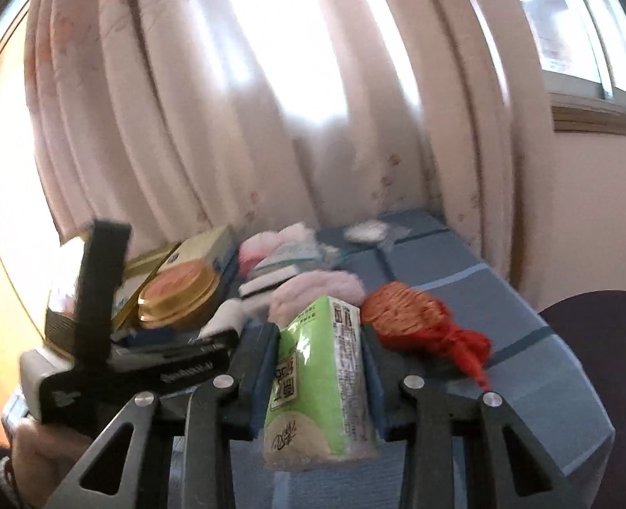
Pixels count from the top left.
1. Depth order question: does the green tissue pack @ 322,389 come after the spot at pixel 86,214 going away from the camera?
nope
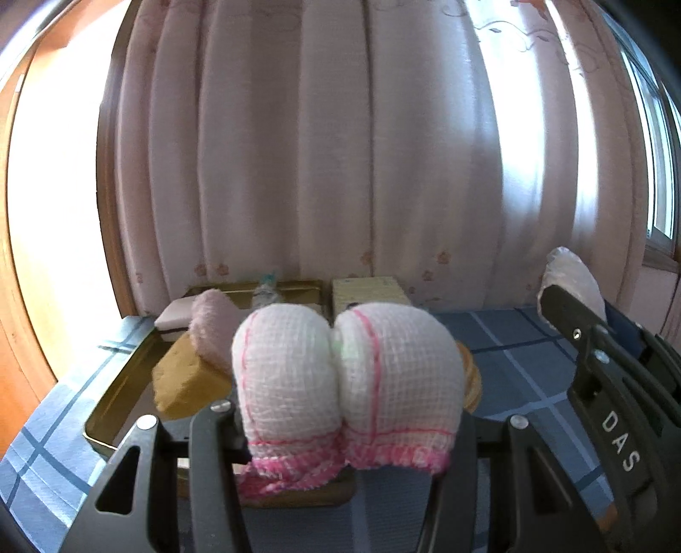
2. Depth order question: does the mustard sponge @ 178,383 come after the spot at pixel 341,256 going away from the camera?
nope
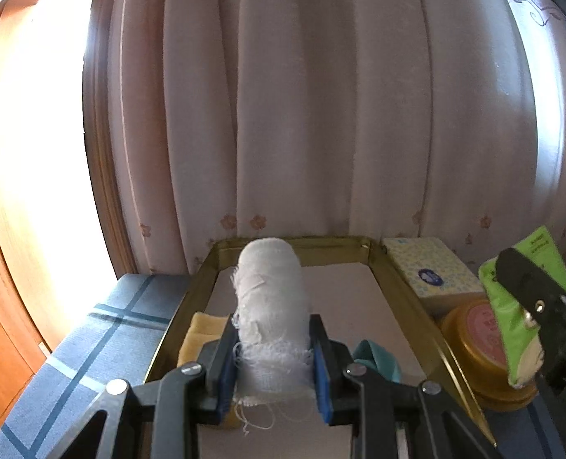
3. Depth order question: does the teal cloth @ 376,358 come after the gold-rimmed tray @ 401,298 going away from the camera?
nope
